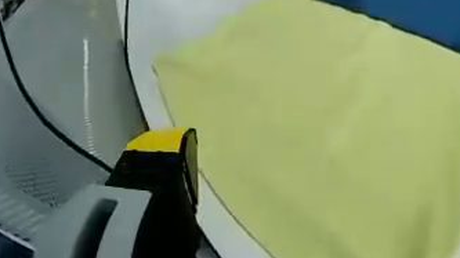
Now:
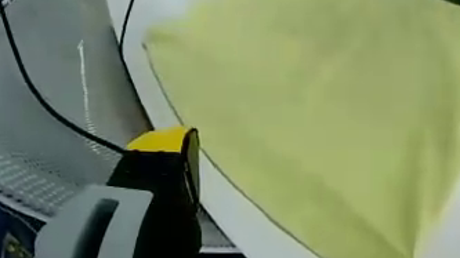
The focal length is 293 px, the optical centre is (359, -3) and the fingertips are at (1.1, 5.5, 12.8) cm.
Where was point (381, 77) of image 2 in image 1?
[394, 132]
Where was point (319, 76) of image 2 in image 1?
[331, 122]
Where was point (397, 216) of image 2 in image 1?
out of view
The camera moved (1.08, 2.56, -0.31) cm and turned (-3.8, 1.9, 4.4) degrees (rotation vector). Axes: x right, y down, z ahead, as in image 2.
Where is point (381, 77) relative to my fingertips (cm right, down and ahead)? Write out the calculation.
Match in image 1: (394, 132)
Lens distortion: too large to triangulate
Depth by eye ≈ 20.6 cm
Right of the camera ≈ 1.6 cm
Down from the camera ≈ 5.8 cm
From the fingertips = (right, down, depth) - fingertips = (1.6, 5.8, 20.6) - (1.1, 5.5, 12.8) = (0.5, 0.3, 7.8) cm
Is that point where the fingertips would close? no
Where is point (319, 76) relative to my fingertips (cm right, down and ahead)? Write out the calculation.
Match in image 1: (331, 122)
Lens distortion: too large to triangulate
Depth by eye ≈ 21.6 cm
Right of the camera ≈ -3.1 cm
Down from the camera ≈ 6.0 cm
From the fingertips = (right, down, depth) - fingertips = (-3.1, 6.0, 21.6) - (1.1, 5.5, 12.8) = (-4.2, 0.5, 8.8) cm
Is that point where the fingertips would close? no
